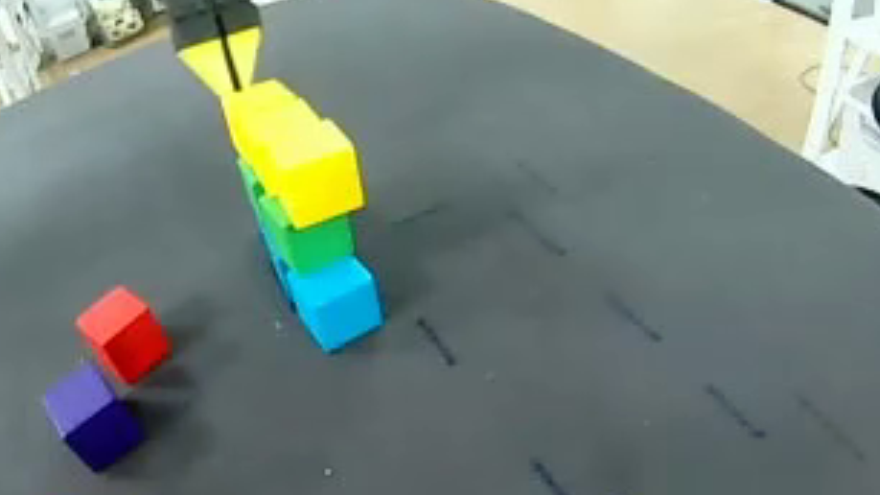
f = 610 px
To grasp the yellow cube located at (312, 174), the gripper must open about 3.8 centimetres.
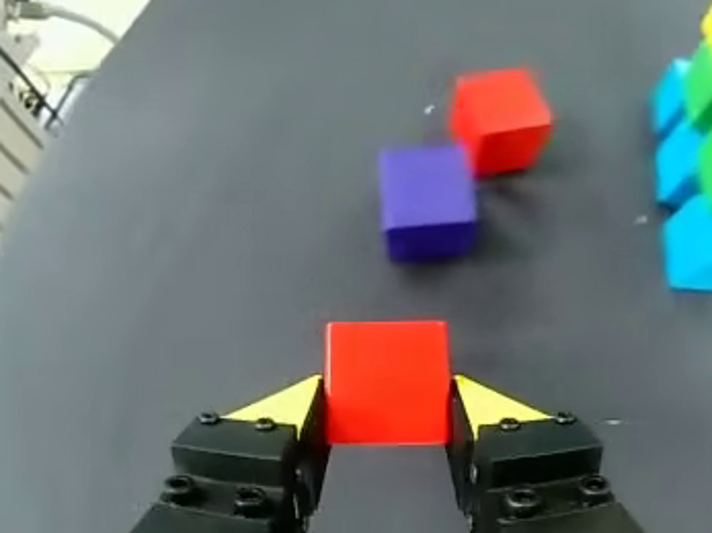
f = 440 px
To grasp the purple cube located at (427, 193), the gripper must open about 3.0 centimetres.
